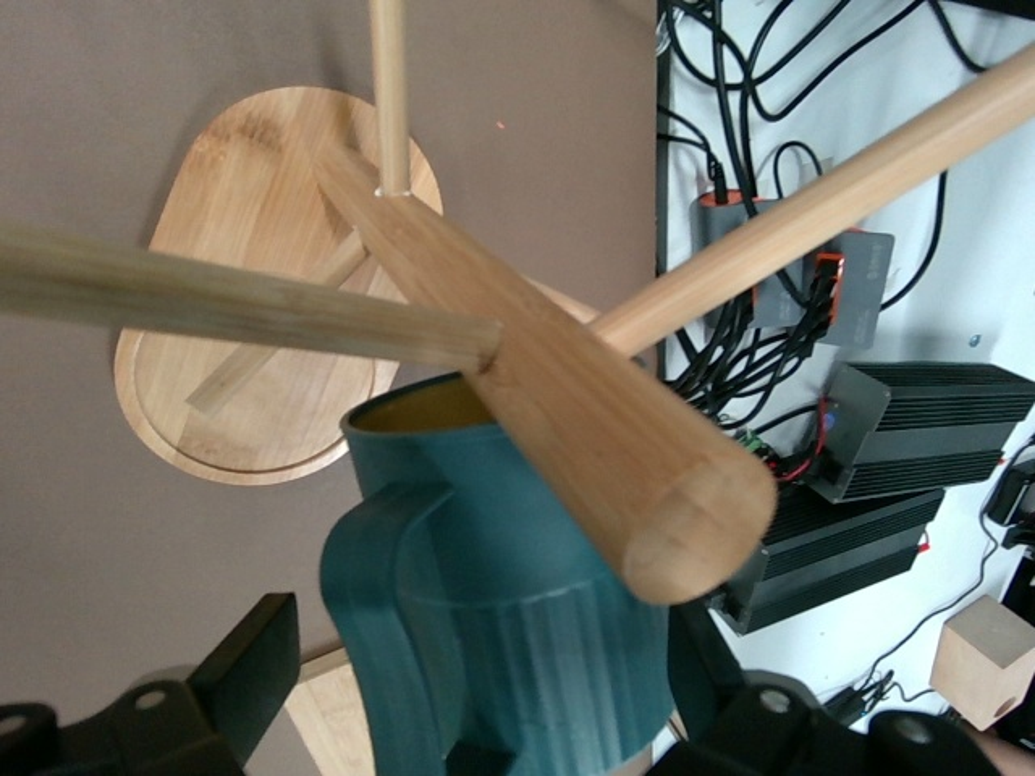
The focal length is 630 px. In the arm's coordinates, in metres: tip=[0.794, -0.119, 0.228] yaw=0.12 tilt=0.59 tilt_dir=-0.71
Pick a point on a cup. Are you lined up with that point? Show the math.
Cup: at (534, 598)
Where the gripper would land: (483, 632)
Gap right in the image ~ 0.006 m
Gap up in the image ~ 0.027 m
Image right, in the arm's axes = (cos(yaw), sin(yaw)) = (cos(0.12), sin(0.12)) = (0.993, 0.120)
Image up, in the arm's axes = (-sin(yaw), cos(yaw)) = (-0.120, 0.993)
Move = gap right * image right + gap up * image up = 0.006 * (0.993, 0.120) + 0.027 * (-0.120, 0.993) = (0.003, 0.028) m
Target = tip + move = (0.794, -0.119) + (0.003, 0.028) = (0.797, -0.091) m
Distance to move = sqrt(0.003**2 + 0.028**2) = 0.028 m
Lined up (within 0.02 m)? 0.028 >= 0.02, so no
